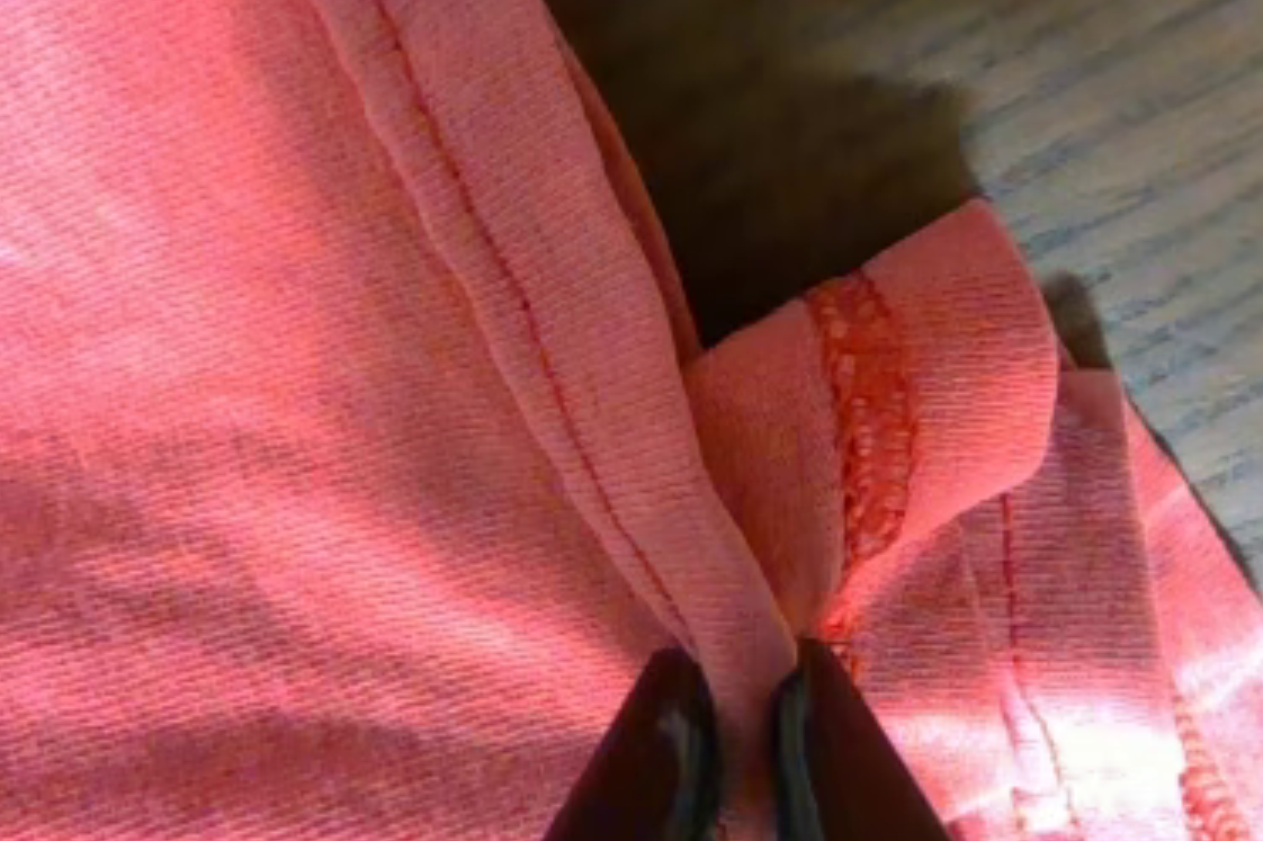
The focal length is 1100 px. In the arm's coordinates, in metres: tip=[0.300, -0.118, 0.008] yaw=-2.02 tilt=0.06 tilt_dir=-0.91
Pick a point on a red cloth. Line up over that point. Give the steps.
Red cloth: pixel (221, 464)
Where the gripper would land: (730, 731)
Offset right in the picture ≈ -0.048 m
Offset up in the picture ≈ 0.017 m
Picture right, in the arm's axes = (cos(yaw), sin(yaw)) = (cos(-2.02), sin(-2.02)) = (-0.434, -0.901)
Picture up, in the arm's axes = (-sin(yaw), cos(yaw)) = (0.901, -0.434)
Move = offset right × picture right + offset up × picture up = -0.048 × (-0.434, -0.901) + 0.017 × (0.901, -0.434) = (0.036, 0.036) m
Goal = tip + move = (0.300, -0.118) + (0.036, 0.036) = (0.336, -0.082) m
Distance to move = √(0.036² + 0.036²) = 0.051 m
Lined up already (within 0.02 m)? 0.051 ≥ 0.02, so no
